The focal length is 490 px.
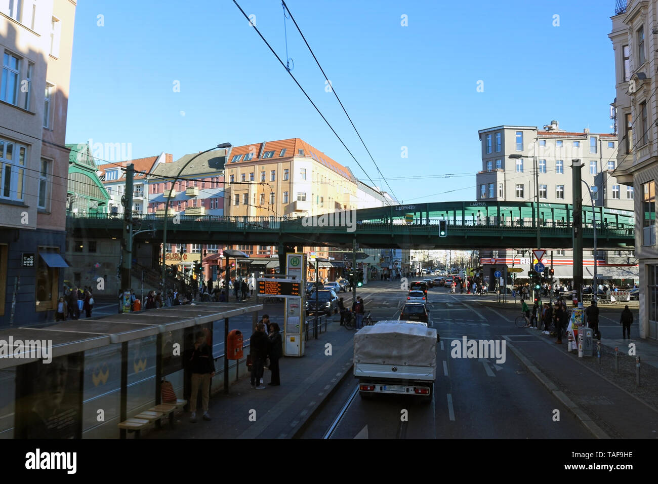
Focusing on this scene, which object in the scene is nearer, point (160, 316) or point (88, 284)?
point (160, 316)

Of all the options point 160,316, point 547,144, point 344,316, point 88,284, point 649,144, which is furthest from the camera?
point 547,144

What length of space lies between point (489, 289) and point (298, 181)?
1314 inches

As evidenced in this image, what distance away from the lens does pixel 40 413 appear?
6.25 m

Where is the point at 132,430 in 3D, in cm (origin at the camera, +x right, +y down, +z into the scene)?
(-318, 305, 788)

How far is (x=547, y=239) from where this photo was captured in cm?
4538

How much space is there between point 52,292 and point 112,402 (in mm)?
18736

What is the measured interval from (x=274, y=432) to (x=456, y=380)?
24.2 ft

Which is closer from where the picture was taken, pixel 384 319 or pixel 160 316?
pixel 160 316

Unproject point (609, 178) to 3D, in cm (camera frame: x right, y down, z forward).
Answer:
(3973, -892, 6888)

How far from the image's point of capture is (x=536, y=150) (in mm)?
72250

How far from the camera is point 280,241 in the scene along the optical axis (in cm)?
4844

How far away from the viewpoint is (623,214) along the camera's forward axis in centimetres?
4750

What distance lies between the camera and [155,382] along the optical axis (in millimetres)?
9234

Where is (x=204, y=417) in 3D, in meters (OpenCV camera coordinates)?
(-2.40, 3.37, 9.35)

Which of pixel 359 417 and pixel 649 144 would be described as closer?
pixel 359 417

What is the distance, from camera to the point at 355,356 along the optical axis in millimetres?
11773

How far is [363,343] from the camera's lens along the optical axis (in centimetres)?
1172

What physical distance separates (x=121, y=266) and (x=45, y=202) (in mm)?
8039

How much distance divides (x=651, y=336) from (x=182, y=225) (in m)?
38.9

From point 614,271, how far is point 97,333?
7121 centimetres

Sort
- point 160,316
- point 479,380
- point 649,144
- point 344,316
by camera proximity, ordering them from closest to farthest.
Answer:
point 160,316
point 479,380
point 649,144
point 344,316

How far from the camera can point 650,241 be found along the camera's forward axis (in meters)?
22.8
